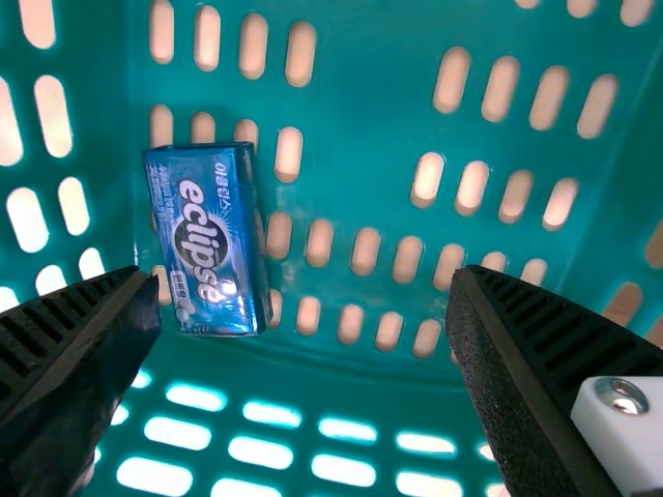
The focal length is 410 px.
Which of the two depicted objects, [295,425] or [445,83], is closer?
[445,83]

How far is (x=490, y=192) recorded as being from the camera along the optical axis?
0.160m

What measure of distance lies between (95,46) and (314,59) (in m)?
0.077

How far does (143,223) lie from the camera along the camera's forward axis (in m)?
0.183

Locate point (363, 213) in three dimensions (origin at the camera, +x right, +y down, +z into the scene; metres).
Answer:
(0.013, -0.012, 0.169)

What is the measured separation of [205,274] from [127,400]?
0.208 ft

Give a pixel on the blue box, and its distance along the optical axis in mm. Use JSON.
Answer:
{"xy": [209, 243], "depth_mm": 157}

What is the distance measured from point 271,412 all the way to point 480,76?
6.31 inches

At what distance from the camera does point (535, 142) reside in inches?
5.99

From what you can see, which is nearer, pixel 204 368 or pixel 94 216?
pixel 94 216

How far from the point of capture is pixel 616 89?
0.143m

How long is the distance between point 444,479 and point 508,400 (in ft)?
0.341

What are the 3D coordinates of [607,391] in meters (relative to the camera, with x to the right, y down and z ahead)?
(0.043, 0.023, 0.062)

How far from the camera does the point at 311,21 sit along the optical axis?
0.145 m

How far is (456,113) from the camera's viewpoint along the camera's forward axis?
0.151 m

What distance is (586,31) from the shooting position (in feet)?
0.451

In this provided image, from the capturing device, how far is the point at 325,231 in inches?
6.83

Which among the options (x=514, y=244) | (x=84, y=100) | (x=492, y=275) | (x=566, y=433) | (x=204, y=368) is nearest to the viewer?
(x=566, y=433)
